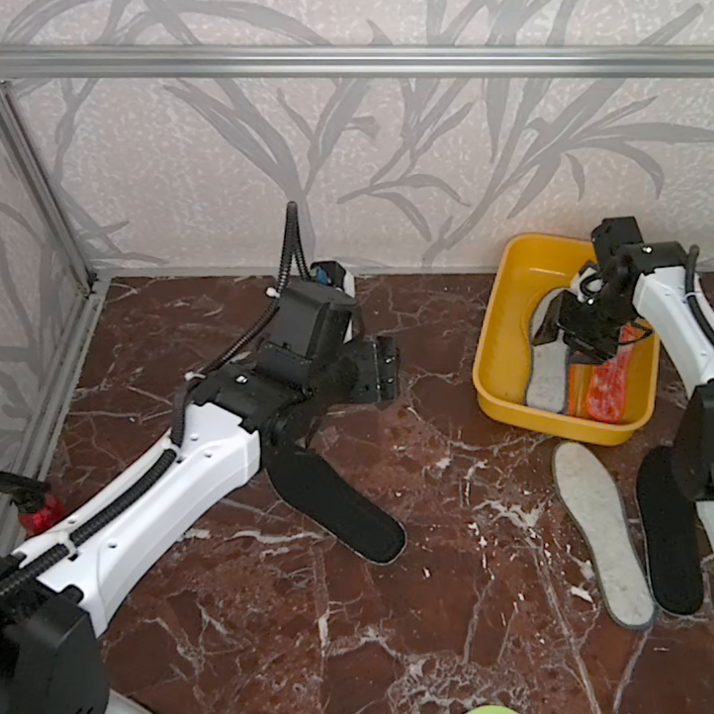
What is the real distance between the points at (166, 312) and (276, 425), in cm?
67.3
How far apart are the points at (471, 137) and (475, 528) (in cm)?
55.6
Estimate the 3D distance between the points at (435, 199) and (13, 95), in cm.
62.0
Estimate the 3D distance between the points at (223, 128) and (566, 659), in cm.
83.8
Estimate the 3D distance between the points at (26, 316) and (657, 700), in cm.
100.7
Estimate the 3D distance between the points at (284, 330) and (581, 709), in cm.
54.4
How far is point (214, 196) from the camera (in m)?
1.15
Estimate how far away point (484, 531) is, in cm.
93.4
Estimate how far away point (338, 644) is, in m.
0.85
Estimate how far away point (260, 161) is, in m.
1.10
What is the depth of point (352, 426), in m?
1.04
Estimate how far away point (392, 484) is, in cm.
98.3
